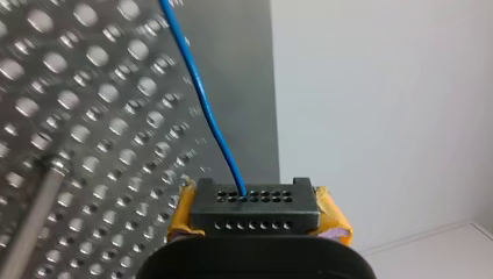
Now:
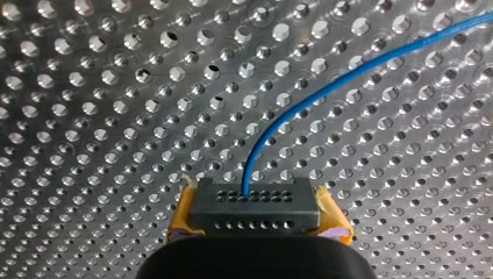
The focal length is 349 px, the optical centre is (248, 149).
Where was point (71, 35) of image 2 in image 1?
out of view
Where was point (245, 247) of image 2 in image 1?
on the gripper
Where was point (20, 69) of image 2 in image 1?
out of view
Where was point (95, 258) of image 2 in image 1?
out of view
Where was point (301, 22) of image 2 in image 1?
out of view
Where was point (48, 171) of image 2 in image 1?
out of view
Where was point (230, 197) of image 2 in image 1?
on the gripper
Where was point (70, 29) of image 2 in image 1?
out of view
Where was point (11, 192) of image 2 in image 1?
out of view
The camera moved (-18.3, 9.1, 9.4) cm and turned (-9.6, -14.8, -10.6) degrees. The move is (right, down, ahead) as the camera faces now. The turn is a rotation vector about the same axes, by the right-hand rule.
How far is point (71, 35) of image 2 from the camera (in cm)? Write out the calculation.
Match in image 1: out of view, so can't triangulate
Estimated depth ~ 19.1 cm
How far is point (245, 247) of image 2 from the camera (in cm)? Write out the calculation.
Match in image 1: it moves with the camera, so can't triangulate
Estimated depth ~ 7.7 cm
